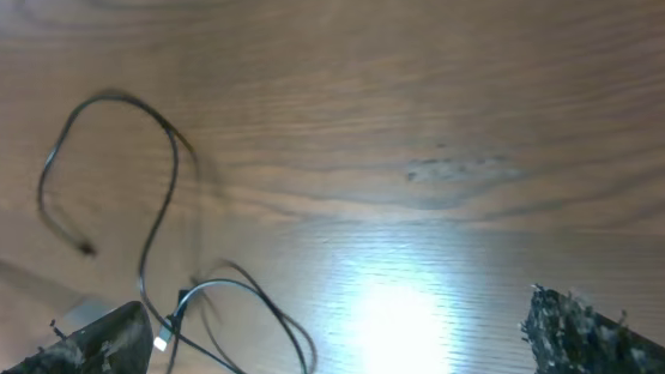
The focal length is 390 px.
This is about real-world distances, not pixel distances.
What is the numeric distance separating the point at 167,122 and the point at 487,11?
31.5cm

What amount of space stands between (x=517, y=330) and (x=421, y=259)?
0.295ft

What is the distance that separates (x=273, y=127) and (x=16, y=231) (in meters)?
0.459

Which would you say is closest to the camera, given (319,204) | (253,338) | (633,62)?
(633,62)

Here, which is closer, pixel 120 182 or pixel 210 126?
pixel 210 126

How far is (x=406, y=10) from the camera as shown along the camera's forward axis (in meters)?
0.295

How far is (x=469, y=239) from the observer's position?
30.5 cm

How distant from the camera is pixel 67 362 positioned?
0.069m

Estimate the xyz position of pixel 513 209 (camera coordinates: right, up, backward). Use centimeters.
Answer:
(13.4, -1.7, -28.9)

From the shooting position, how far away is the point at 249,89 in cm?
35.9

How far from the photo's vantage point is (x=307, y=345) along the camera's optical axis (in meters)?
0.382

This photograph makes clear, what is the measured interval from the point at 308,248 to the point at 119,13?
315 millimetres

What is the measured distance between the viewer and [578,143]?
26.7 cm

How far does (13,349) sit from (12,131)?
0.359 m

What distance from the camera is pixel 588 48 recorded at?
256 mm

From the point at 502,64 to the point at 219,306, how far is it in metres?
0.354

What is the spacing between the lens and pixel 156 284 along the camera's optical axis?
0.451m

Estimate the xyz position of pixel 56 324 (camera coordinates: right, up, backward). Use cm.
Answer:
(-39.7, -19.7, -54.7)

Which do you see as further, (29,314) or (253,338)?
(29,314)

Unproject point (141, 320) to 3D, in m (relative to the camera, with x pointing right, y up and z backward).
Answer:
(-0.048, -0.033, -0.096)

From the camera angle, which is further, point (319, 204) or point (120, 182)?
point (120, 182)

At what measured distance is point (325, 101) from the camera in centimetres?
33.3

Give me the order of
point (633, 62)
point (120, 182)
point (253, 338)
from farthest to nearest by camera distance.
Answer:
point (120, 182), point (253, 338), point (633, 62)
